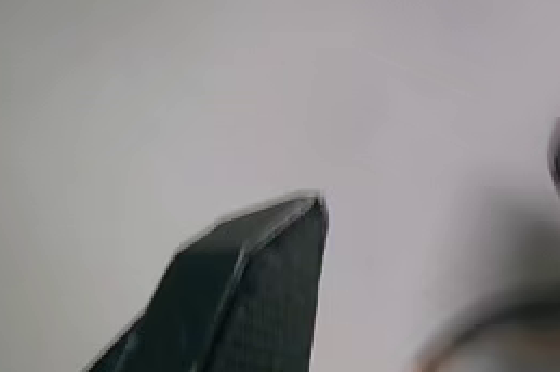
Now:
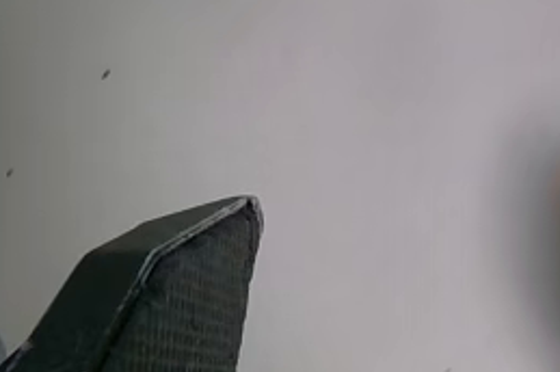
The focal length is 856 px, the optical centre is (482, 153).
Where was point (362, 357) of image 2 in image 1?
hidden
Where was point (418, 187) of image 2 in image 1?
[263, 179]
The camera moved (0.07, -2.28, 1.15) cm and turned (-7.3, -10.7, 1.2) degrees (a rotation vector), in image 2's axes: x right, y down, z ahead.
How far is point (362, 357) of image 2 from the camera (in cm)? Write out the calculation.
Same point in image 1: hidden, so can't triangulate
Estimated depth: about 15.6 cm
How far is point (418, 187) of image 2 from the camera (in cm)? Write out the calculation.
Same point in image 1: (263, 179)
Lens distortion: small
With the camera's turn undone = (263, 179) rotated by (7.3, 10.7, -1.2) degrees = (426, 73)
Shift in y = 73 - 187 = -114 px
Pixels from centre = 73 - 153 = -80 px
Depth = (focal length * move down - pixels from centre * move ahead) / shift = (856 * (-2.28) - (-80) * 1.15) / (-114) = (-1951.68 - (-92)) / (-114) = -1859.68 / (-114) = 16.3 cm
